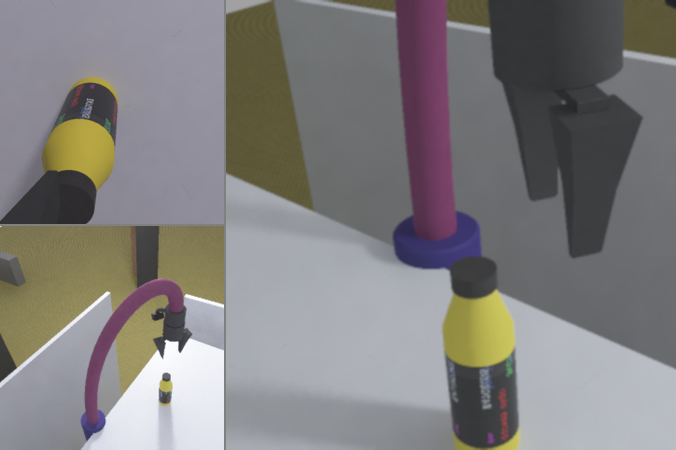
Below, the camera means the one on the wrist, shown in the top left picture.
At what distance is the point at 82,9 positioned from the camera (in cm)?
28.5

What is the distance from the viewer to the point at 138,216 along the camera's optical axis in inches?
14.76

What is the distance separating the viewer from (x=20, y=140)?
1.118 ft

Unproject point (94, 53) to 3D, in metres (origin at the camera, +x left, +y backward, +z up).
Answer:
(0.016, -0.300, 0.052)

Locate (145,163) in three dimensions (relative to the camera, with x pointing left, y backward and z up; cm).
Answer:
(-3.4, -34.7, -5.3)

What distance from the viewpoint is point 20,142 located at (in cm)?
34.2

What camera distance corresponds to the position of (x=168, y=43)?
0.963ft

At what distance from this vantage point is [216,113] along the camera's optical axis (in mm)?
320

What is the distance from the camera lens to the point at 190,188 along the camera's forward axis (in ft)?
1.172

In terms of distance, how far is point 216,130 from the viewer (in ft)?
1.075

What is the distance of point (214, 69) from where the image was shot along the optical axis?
30.2 cm

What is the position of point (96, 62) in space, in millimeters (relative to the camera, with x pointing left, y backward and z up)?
(14, -304, 45)
